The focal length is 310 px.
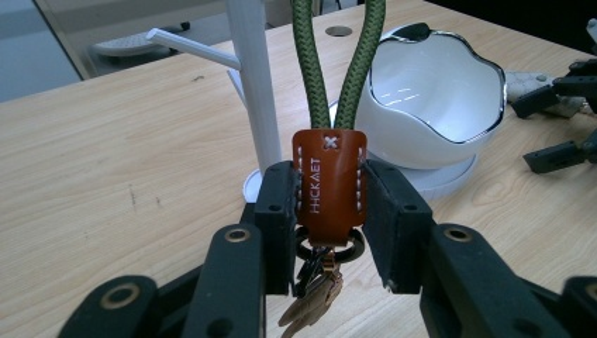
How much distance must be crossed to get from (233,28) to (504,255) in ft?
0.853

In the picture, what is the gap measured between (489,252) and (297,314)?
6.2 cm

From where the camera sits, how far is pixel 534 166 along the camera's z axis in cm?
29.1

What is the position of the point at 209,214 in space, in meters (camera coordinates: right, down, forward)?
(-0.081, 0.041, 0.277)

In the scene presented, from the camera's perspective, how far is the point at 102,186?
1.002 ft

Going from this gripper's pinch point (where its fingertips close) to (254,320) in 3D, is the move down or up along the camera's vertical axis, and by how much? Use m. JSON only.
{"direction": "down", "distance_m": 0.017}

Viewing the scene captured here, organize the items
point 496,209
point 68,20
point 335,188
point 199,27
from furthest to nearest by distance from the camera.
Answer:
point 199,27 → point 68,20 → point 496,209 → point 335,188

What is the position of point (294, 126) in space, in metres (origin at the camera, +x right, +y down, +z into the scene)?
(-0.005, -0.052, 0.367)

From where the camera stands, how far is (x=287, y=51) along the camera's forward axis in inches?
19.88

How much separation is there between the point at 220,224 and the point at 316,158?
19.0cm

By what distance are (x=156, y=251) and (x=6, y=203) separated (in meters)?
0.173

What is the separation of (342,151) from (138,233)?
0.768 ft

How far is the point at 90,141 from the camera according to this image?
14.08 inches

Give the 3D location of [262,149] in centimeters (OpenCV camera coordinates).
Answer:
(-2.7, -1.4, 23.0)

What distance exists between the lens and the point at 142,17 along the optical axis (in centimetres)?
139.4

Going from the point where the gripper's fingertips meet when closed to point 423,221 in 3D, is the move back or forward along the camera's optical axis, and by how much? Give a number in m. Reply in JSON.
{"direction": "back", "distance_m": 0.037}

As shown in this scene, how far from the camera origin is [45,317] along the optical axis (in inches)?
8.56

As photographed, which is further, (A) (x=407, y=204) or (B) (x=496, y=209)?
(B) (x=496, y=209)

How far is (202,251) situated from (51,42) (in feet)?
5.028

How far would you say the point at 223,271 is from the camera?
6.1 cm

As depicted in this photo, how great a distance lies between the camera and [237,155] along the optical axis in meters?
0.332

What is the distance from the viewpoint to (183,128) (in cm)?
36.8

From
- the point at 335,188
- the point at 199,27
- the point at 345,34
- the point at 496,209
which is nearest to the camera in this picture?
the point at 335,188

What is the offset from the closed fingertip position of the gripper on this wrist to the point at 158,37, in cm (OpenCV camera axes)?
(-8.0, -7.4, 3.9)

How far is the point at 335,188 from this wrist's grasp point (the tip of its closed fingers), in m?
0.013

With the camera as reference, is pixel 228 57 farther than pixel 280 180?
Yes
